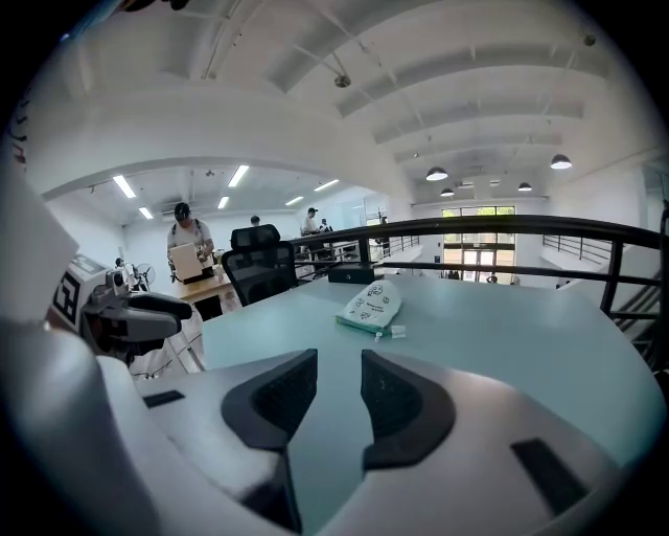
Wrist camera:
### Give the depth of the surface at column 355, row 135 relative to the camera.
Somewhere near 319.1 centimeters.

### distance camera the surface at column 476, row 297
Somewhere near 39.9 centimeters.

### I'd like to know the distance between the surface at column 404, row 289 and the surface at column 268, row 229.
That's roughly 101.4 centimeters.

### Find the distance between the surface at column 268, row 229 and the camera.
Maybe 111.3 centimeters.

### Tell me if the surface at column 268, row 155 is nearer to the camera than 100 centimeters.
nope

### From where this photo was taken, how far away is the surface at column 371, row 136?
359.9 centimeters, roughly.

